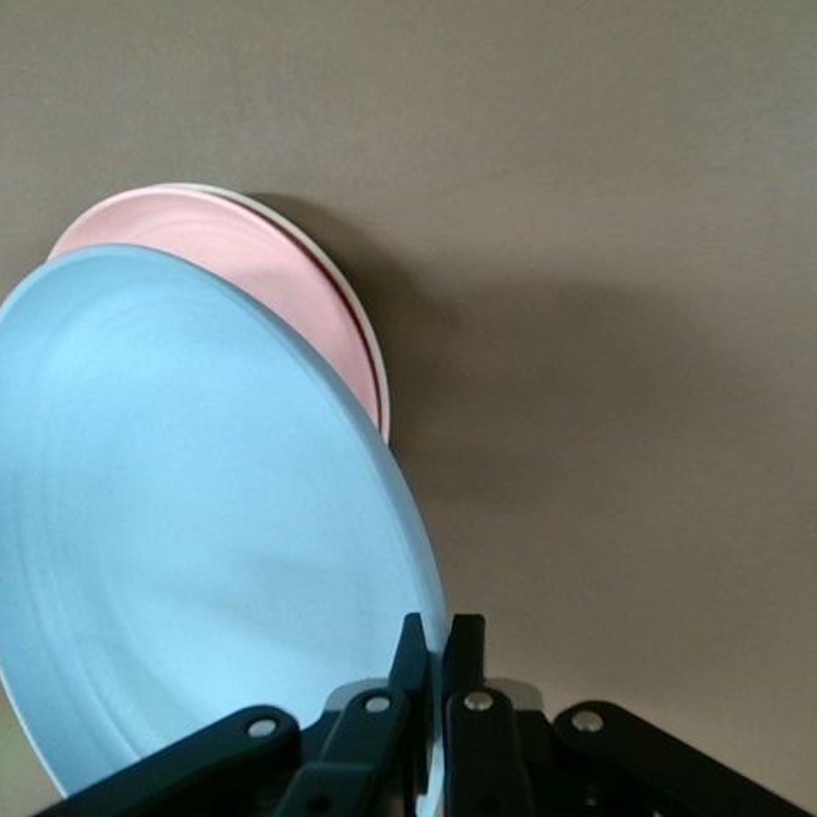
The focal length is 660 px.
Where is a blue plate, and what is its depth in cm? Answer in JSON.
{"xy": [198, 545], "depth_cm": 20.5}
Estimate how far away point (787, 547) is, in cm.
27.5
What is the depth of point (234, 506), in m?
0.194
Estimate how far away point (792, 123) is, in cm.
23.7
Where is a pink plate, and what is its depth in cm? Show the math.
Position in the image: (205, 228)
Opposite edges: (102, 203), (378, 351)
Size in the image = √((378 − 102)² + (351 − 203)²) = 313 px
Actual size ≈ 14.0 cm
Distance = focal length × actual size ÷ size in the image = 660 × 14.0 ÷ 313 = 29.5 cm
